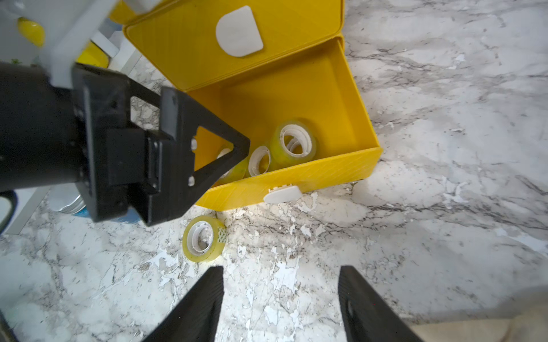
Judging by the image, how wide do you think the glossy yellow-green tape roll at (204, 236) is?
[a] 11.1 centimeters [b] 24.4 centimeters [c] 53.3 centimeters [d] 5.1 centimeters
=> [d] 5.1 centimeters
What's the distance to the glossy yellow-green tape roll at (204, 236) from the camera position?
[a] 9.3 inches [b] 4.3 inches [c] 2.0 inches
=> [a] 9.3 inches
